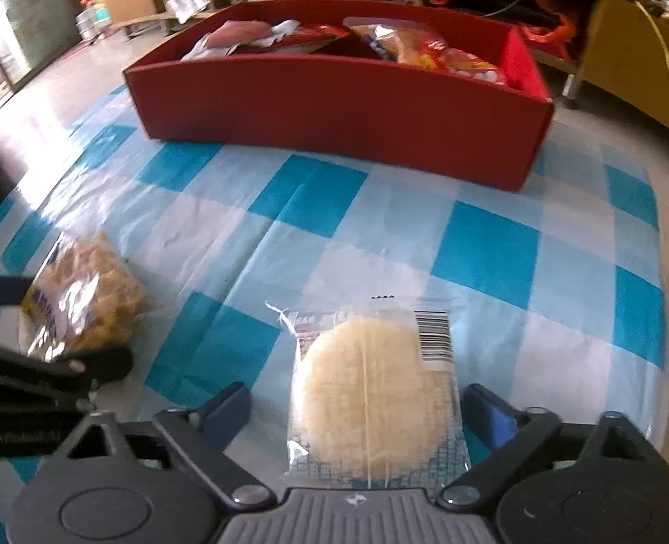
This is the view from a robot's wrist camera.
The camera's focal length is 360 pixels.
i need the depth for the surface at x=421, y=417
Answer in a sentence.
From the viewpoint of this photo, the surface at x=421, y=417 is 0.103 m away.

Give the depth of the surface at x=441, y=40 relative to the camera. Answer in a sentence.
The z-distance from the camera to the surface at x=441, y=40 is 0.263 m.

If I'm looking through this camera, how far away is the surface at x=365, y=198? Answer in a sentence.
Relative to the camera, the surface at x=365, y=198 sits at a depth of 0.206 m.

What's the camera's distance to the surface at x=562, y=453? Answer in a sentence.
The image puts the surface at x=562, y=453 at a depth of 0.072 m.

